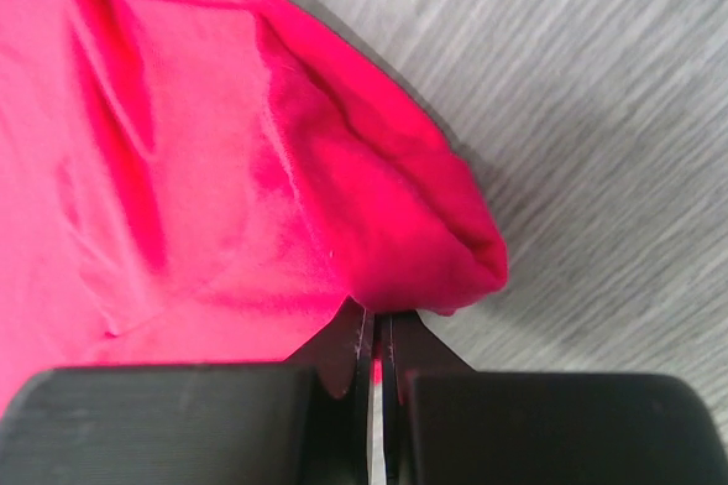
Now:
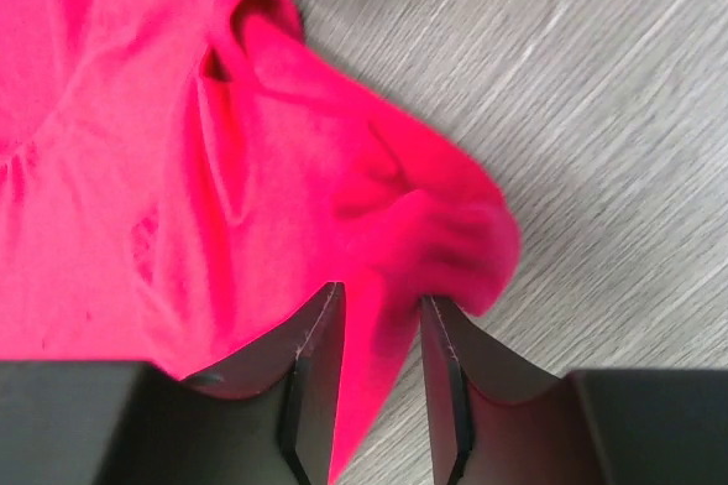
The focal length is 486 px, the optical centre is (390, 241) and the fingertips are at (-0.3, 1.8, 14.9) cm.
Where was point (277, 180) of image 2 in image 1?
[182, 102]
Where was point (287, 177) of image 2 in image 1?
[191, 98]
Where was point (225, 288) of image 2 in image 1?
[152, 232]
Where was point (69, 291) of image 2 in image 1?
[23, 233]
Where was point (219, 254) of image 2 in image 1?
[136, 193]
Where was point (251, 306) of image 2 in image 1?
[181, 250]
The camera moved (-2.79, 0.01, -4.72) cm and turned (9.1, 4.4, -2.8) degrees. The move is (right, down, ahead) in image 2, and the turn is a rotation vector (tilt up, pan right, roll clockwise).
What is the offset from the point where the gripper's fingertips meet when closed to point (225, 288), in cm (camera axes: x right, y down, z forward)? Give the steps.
Match in image 1: (152, 232)
Lens distortion: small
Without the rotation = (152, 232) rotated by (-9.1, -4.4, 2.8) degrees = (100, 298)
Parallax in x = 100 - 225 = -125 px
Pixels from centre = 100 - 390 = -290 px
Depth = (focal length * move right - pixels from centre * move ahead) / parallax = (486 * (-2.79) - (-290) * (-4.72)) / (-125) = (-1355.94 - 1368.8) / (-125) = -2724.74 / (-125) = 21.8 cm
Right of the camera = (x - centre x) * depth / focal length = (225 - 390) * 21.8 / 486 = -7.4 cm
Down from the camera = (y - centre y) * depth / focal length = (288 - 241) * 21.8 / 486 = 2.1 cm
From the fingertips = (right, down, depth) - fingertips = (-7.4, 2.1, 21.8) - (-0.3, 1.8, 14.9) = (-7.1, 0.3, 6.9) cm
Between the fingers? no
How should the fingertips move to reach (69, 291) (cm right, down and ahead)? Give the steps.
Match in image 1: (23, 233)
Lens distortion: small
Without the rotation = (23, 233) rotated by (-9.1, -4.4, 2.8) degrees = (-43, 292)
Parallax in x = -43 - 69 = -112 px
Pixels from centre = -43 - 390 = -433 px
Depth = (focal length * move right - pixels from centre * move ahead) / parallax = (486 * (-2.79) - (-433) * (-4.72)) / (-112) = (-1355.94 - 2043.76) / (-112) = -3399.7 / (-112) = 30.4 cm
Right of the camera ≈ -20.3 cm
Down from the camera ≈ 3.1 cm
From the fingertips = (right, down, depth) - fingertips = (-20.3, 3.1, 30.4) - (-0.3, 1.8, 14.9) = (-20.0, 1.3, 15.5) cm
Between the fingers? no
